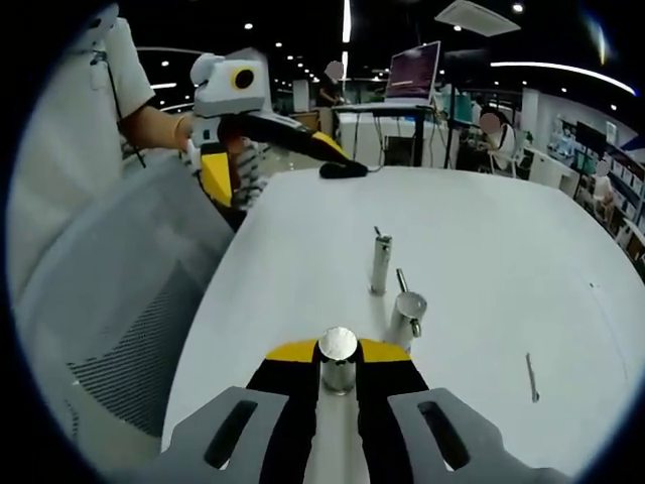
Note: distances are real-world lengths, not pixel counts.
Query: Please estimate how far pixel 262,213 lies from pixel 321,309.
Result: I get 22.6 centimetres.
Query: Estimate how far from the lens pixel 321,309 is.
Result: About 19.4 centimetres.
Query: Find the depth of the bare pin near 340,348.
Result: Around 10.2 centimetres.
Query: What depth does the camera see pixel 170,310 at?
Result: About 17.8 centimetres.
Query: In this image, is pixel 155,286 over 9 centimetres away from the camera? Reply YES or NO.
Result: YES.
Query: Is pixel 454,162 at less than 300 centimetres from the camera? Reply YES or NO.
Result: YES.
